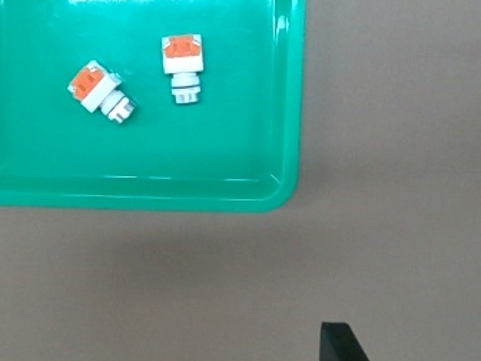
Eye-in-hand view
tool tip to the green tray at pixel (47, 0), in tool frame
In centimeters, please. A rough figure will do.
left: 13; up: 15; forward: 39
